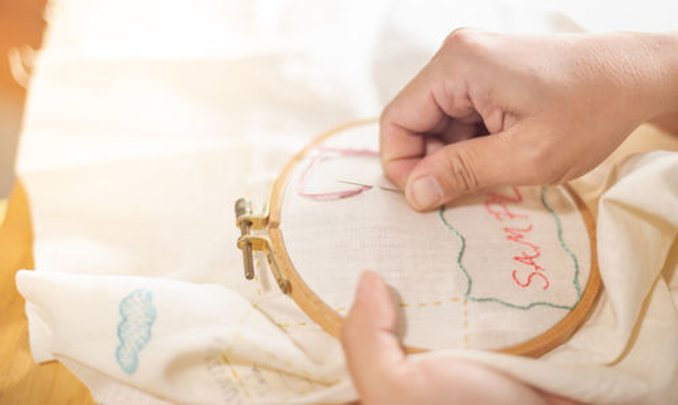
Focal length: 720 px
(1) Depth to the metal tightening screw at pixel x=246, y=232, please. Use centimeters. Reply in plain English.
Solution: Looking through the camera, the metal tightening screw at pixel x=246, y=232 is about 32.9 cm away.
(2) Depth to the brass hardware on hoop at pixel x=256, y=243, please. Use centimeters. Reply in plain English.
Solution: Looking through the camera, the brass hardware on hoop at pixel x=256, y=243 is about 32.1 cm away.
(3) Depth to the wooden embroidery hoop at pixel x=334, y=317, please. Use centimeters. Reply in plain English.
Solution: Looking through the camera, the wooden embroidery hoop at pixel x=334, y=317 is about 30.0 cm away.
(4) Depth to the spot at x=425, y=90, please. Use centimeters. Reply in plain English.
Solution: Looking through the camera, the spot at x=425, y=90 is about 33.5 cm away.
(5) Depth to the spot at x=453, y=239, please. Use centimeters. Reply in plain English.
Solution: Looking through the camera, the spot at x=453, y=239 is about 32.4 cm away.
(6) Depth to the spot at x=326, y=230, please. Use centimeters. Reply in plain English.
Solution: Looking through the camera, the spot at x=326, y=230 is about 32.3 cm away.
